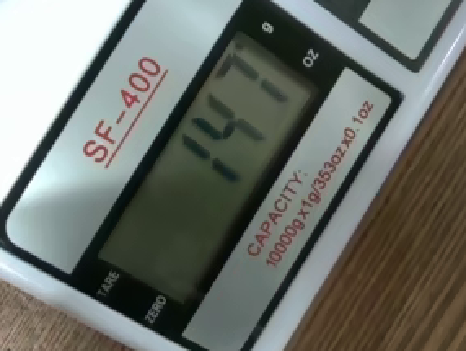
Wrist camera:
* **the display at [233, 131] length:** 0.051 metres.
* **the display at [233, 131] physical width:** 0.020 metres.
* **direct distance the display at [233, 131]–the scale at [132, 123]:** 0.019 metres.
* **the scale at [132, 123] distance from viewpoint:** 0.101 metres.
